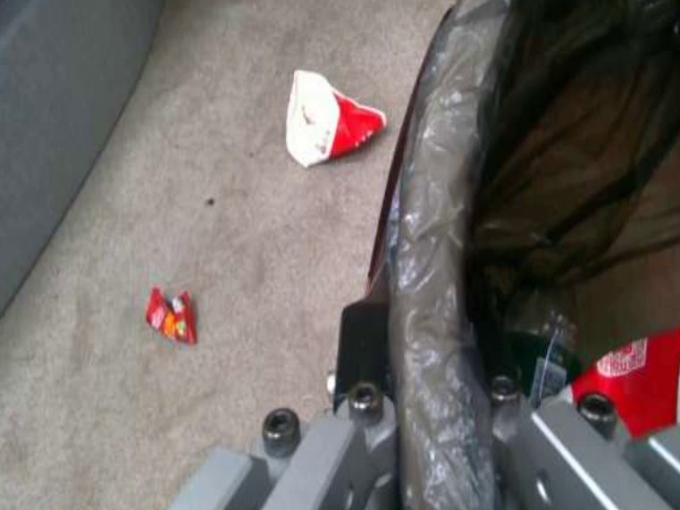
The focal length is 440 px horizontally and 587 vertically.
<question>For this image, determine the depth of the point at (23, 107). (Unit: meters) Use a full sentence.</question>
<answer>The estimated depth of the point at (23, 107) from the camera is 0.614 m.</answer>
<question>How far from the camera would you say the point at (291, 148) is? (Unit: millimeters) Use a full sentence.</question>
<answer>The range from the camera to the point at (291, 148) is 688 mm.</answer>
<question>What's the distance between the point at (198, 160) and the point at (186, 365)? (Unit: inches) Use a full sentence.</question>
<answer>As the crow flies, the point at (198, 160) to the point at (186, 365) is 10.7 in.</answer>
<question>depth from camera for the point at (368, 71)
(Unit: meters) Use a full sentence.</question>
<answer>The estimated depth of the point at (368, 71) from the camera is 0.753 m.</answer>
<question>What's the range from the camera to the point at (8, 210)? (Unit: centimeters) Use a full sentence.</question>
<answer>Measured from the camera, the point at (8, 210) is 61.2 cm away.</answer>
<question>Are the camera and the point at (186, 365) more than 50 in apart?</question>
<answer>No</answer>
